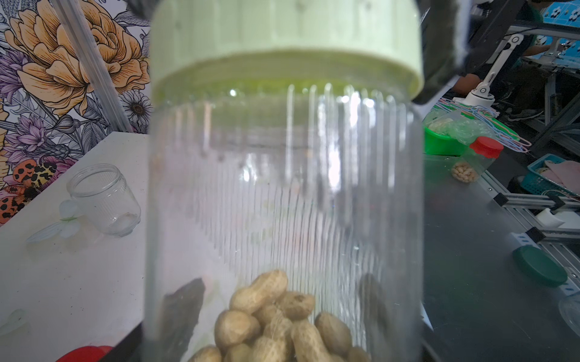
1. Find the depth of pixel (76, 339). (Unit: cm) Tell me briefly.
From the viewpoint of this photo, pixel (76, 339) is 31.0 cm away.
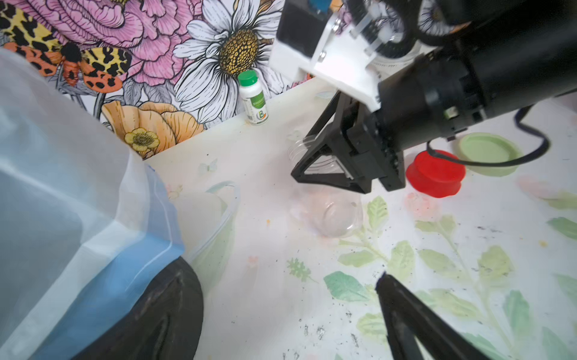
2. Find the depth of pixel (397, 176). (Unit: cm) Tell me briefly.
From the viewpoint of this photo, pixel (397, 176) is 16.4 cm away.
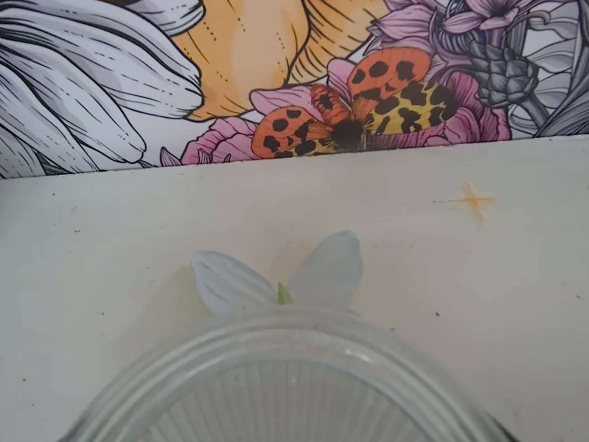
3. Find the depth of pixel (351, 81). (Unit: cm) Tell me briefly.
From the viewpoint of this photo, pixel (351, 81) is 26.2 cm away.
